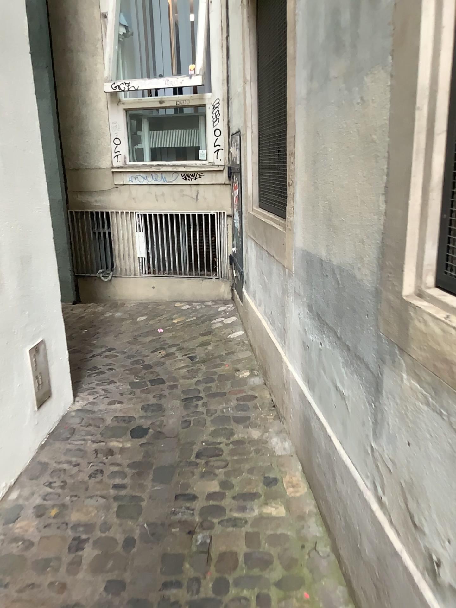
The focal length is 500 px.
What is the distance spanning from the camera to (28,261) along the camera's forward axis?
2.27 metres

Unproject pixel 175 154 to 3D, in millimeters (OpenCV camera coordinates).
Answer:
(-463, -1291, 4559)

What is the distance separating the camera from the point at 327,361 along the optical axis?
5.76ft

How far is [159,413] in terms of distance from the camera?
268 cm

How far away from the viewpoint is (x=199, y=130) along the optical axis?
4.47 m

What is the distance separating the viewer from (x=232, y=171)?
12.7ft

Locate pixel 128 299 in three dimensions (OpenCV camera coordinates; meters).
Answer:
(-0.93, 0.02, 4.76)

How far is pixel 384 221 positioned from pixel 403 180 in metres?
0.13

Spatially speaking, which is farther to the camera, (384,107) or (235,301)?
(235,301)

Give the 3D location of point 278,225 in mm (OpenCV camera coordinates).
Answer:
(264, -371, 2615)

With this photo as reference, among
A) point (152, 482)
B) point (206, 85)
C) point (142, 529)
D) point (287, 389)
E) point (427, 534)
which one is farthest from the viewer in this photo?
point (206, 85)

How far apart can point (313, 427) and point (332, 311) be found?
539mm

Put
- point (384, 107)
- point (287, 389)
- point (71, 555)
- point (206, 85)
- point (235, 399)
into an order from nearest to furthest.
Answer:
point (384, 107), point (71, 555), point (287, 389), point (235, 399), point (206, 85)

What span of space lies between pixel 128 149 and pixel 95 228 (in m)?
0.81

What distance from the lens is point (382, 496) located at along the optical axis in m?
1.30

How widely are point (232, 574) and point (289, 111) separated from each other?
5.82 feet

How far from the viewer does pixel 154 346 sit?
3621 millimetres

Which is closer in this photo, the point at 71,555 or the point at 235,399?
the point at 71,555

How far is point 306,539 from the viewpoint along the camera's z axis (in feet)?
5.94

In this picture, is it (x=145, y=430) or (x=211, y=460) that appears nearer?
(x=211, y=460)

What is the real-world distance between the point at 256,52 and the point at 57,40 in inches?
90.4

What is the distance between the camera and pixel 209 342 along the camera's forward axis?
3.64 metres

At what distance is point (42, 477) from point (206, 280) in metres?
2.70
